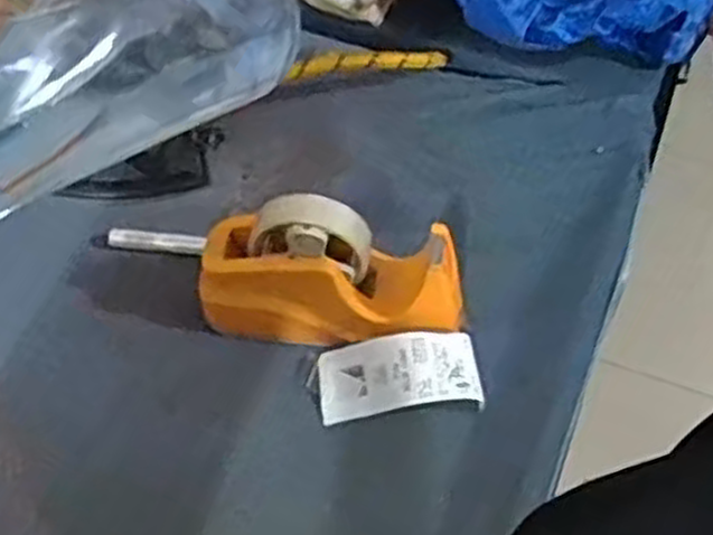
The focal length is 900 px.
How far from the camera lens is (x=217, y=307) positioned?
0.69 m

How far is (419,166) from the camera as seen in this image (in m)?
0.80

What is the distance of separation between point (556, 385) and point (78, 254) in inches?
16.55

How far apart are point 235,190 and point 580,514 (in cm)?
56.7

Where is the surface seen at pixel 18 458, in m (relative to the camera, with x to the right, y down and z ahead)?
(-0.237, 0.135, 0.647)

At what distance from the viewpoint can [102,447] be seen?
665mm

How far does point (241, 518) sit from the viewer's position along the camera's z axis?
0.63 m

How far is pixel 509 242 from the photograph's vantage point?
758mm

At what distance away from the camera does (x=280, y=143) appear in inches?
32.58

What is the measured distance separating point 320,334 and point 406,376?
8.6 centimetres

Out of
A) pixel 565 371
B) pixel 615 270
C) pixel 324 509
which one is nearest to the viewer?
pixel 324 509

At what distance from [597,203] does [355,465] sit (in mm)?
330

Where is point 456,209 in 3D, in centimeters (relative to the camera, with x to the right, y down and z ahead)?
(8.6, -4.9, 76.5)

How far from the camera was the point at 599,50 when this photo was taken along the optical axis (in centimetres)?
94.7

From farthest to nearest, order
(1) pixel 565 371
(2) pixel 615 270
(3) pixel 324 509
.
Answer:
(2) pixel 615 270, (1) pixel 565 371, (3) pixel 324 509

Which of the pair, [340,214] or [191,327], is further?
[191,327]

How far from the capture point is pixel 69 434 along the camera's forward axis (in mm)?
663

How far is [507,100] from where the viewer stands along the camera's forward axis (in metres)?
0.86

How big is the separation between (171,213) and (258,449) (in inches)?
9.74

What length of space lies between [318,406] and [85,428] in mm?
170

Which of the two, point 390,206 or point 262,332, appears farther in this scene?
point 390,206

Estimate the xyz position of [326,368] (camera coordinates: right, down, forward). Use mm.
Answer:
(-23, 77, 684)

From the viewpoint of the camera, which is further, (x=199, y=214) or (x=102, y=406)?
(x=199, y=214)
